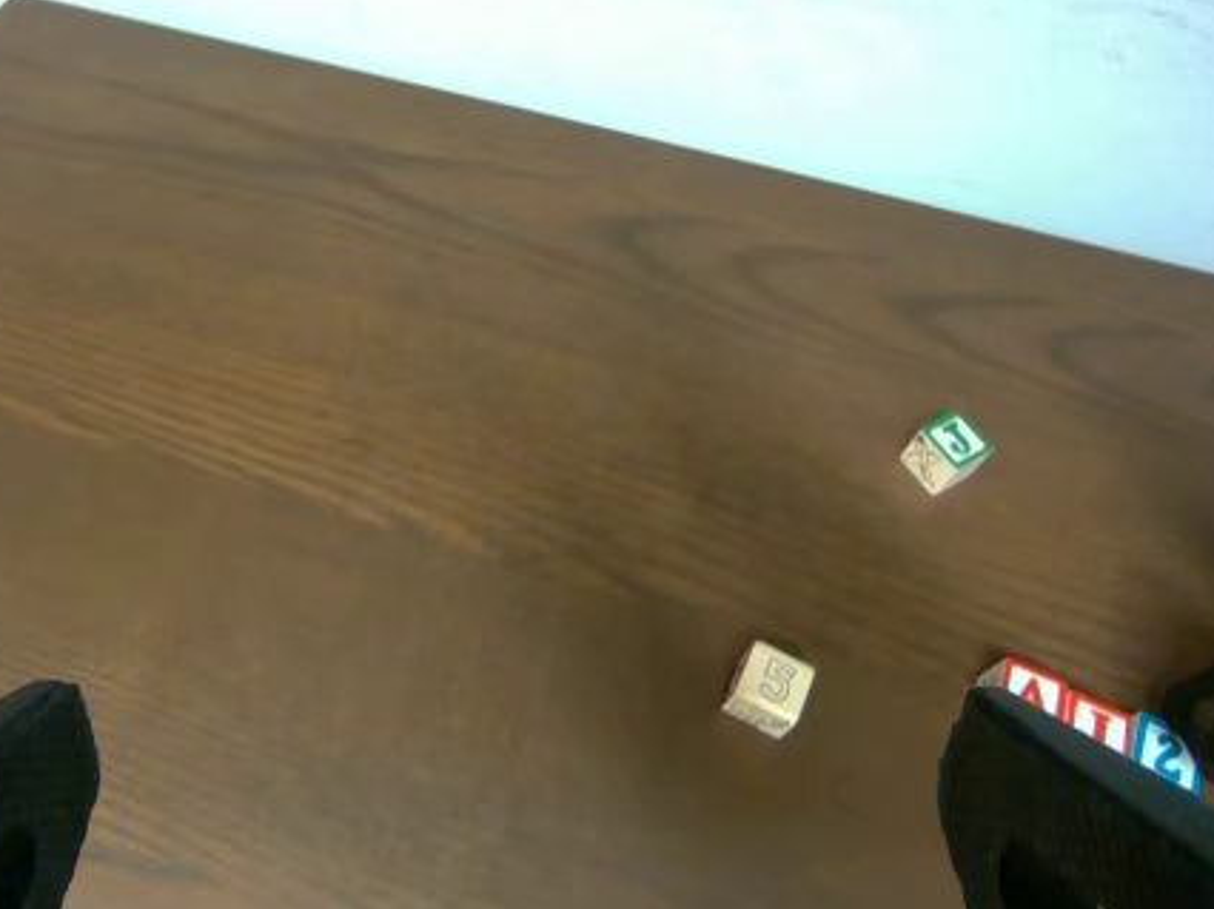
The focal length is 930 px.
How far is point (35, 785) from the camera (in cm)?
8.5
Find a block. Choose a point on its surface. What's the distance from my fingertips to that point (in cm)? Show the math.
Where the fingertips would meet: pixel (501, 732), depth ≈ 9.5 cm
Block: pixel (773, 676), depth ≈ 42.8 cm
Ahead = object depth - fingertip depth = 42.8 - 9.5 = 33.3 cm
Right of the fingertips ≈ 12.2 cm
Down from the fingertips ≈ 9.2 cm
Total distance = √(ahead² + right² + down²) = √(33.3² + 12.2² + 9.2²) = 36.6 cm
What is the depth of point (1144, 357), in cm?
58.4
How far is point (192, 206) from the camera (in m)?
0.618
